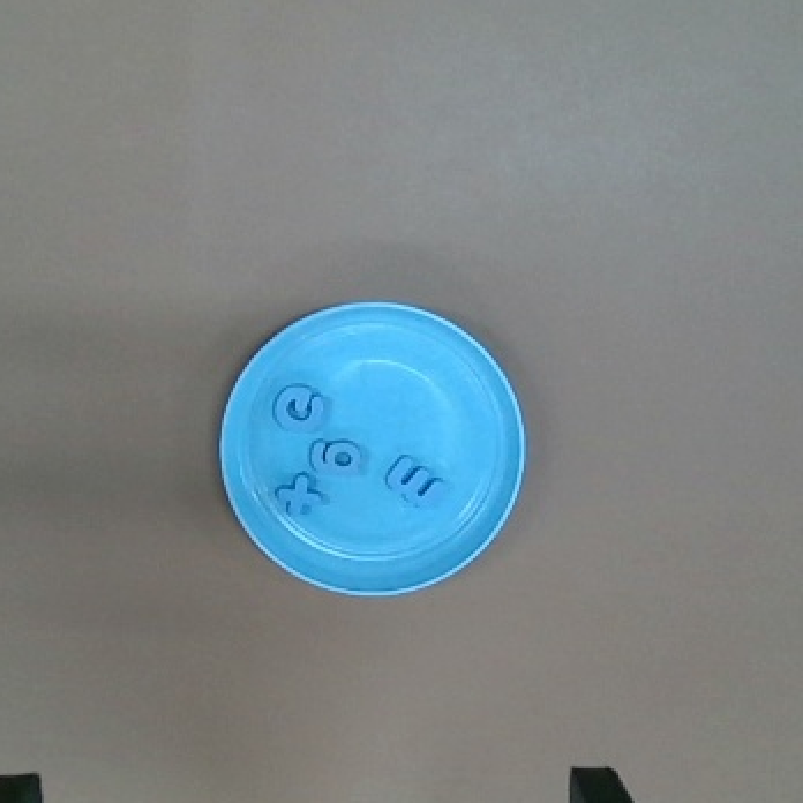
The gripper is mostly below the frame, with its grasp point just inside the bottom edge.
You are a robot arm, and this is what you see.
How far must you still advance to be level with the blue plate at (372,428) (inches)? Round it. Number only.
17
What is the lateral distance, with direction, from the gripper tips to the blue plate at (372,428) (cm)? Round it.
right: 2
